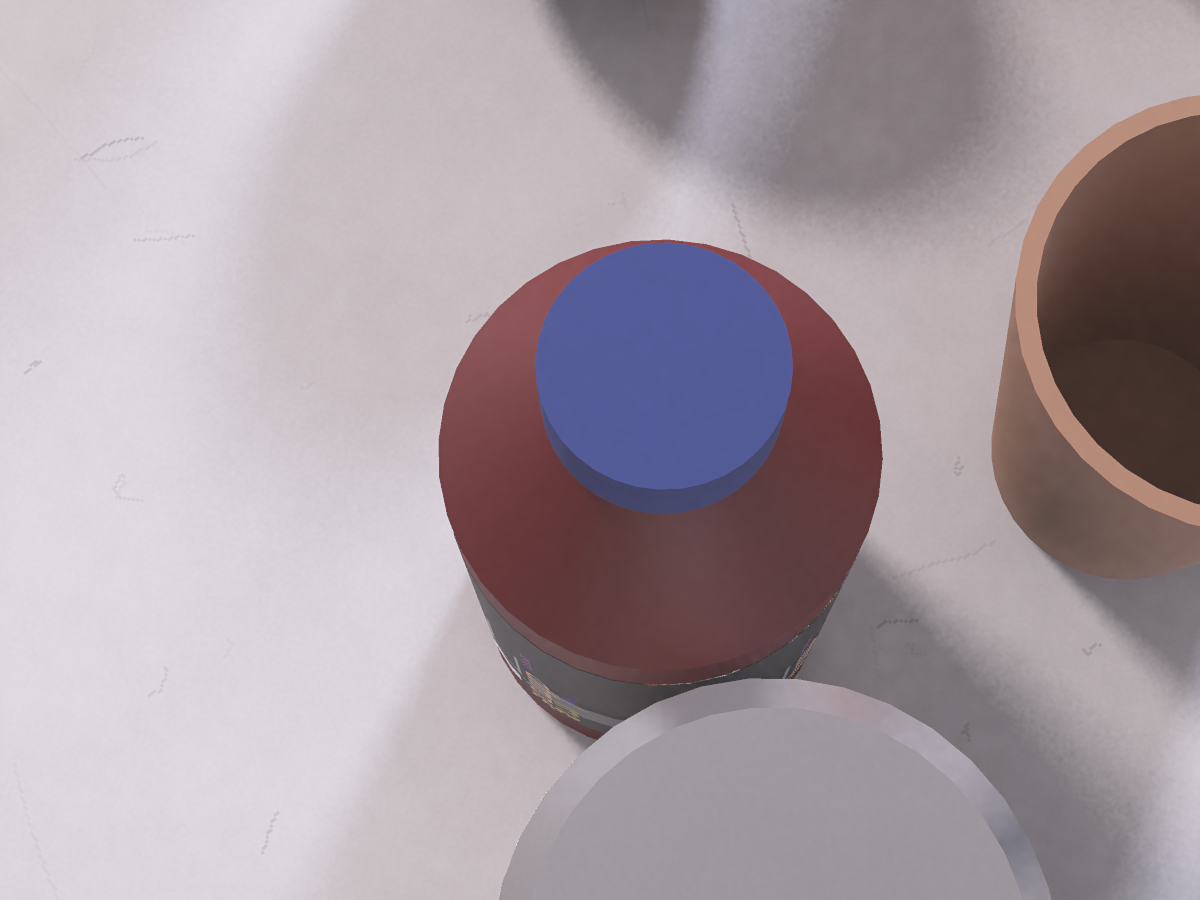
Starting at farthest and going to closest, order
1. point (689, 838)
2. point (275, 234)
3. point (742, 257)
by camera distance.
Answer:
1. point (275, 234)
2. point (742, 257)
3. point (689, 838)

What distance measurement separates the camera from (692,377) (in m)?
0.257

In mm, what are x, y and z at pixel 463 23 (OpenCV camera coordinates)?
(-26, -80, 413)

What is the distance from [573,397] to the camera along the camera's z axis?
25.6cm

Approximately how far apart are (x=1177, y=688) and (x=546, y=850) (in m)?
0.164

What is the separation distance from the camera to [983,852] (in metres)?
0.254

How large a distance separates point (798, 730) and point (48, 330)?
0.195 meters

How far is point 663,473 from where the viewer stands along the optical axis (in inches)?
10.00

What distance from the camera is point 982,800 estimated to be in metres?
0.257

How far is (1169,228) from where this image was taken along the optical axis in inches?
13.83

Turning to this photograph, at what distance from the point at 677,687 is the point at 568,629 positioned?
0.082ft

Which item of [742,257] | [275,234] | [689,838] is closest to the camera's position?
[689,838]

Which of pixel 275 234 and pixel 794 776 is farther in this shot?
pixel 275 234

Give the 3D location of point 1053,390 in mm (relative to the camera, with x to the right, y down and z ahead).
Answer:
(63, -8, 307)

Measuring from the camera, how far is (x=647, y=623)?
0.929 ft

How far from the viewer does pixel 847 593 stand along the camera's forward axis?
385 mm

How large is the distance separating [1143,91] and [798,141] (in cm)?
6.5

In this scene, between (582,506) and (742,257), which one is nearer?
(582,506)

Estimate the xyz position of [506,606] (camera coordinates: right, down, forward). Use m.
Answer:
(-0.012, 0.021, 0.291)

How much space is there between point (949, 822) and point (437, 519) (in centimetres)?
15.4

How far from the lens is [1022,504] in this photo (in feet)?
1.214

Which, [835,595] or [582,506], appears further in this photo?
[835,595]

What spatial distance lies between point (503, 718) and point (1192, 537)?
126mm
